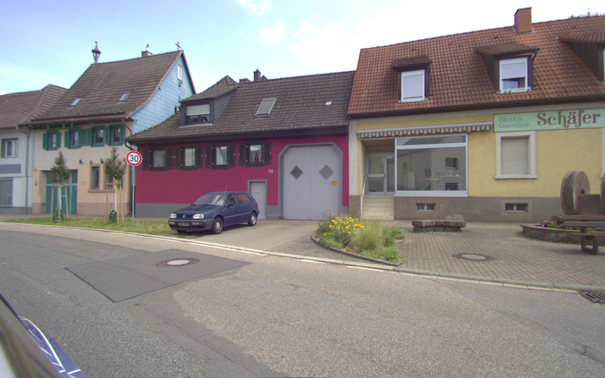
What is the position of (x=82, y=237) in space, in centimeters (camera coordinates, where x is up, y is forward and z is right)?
(-163, 1066, -729)

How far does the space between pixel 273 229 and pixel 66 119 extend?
1726cm

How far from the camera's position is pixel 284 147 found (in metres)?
15.9

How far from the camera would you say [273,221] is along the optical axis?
1541cm

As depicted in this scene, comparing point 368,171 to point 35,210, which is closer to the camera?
point 368,171

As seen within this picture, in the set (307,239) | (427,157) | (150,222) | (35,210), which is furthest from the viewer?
(35,210)

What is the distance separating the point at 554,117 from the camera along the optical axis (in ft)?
40.0

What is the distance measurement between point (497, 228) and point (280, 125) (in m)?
10.1

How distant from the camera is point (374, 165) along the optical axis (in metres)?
18.4

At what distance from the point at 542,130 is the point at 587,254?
7.72 m

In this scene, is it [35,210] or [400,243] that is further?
[35,210]

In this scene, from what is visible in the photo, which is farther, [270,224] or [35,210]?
[35,210]

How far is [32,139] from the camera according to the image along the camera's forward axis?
2180cm

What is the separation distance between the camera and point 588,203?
8.71 metres

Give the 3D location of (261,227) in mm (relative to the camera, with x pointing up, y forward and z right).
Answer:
(-1571, 12715, -1481)

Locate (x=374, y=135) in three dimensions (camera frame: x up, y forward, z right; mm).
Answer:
(2287, 14248, 3462)

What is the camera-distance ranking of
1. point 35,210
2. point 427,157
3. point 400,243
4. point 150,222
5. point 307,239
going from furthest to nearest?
point 35,210 → point 427,157 → point 150,222 → point 307,239 → point 400,243

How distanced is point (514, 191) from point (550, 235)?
4.72 meters

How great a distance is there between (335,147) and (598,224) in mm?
9865

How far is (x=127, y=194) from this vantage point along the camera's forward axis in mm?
19072

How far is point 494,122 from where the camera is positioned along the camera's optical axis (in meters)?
12.8

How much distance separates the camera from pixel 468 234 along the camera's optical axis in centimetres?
967

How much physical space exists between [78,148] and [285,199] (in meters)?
15.0
